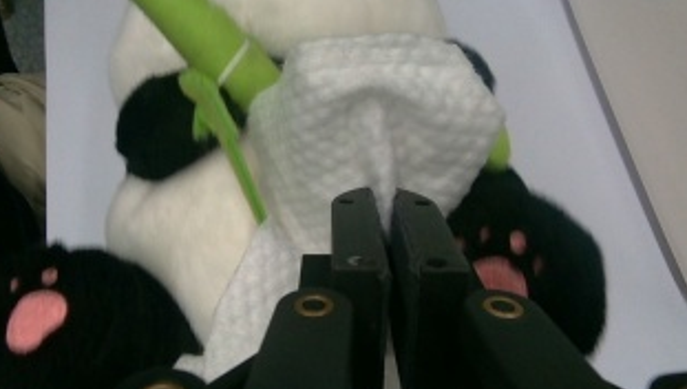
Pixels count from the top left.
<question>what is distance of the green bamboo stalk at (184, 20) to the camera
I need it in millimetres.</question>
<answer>132 millimetres</answer>
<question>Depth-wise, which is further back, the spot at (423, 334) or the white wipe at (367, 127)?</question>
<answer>The white wipe at (367, 127)</answer>
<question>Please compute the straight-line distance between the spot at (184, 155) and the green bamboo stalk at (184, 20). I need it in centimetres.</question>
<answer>3.9 centimetres</answer>
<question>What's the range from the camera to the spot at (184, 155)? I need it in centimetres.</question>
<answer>14.5 centimetres</answer>
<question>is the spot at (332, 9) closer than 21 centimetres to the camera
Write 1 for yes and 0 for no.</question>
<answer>1</answer>
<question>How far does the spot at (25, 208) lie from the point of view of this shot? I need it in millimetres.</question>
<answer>330 millimetres</answer>
